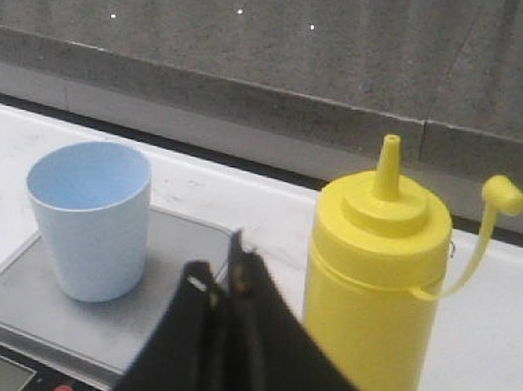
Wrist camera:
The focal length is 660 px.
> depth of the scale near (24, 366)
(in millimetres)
399mm
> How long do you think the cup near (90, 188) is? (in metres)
0.100m
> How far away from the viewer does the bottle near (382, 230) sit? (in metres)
0.289m
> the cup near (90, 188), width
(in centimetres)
6.4cm
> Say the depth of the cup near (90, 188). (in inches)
16.9in
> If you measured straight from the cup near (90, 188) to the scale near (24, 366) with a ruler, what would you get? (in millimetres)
113mm
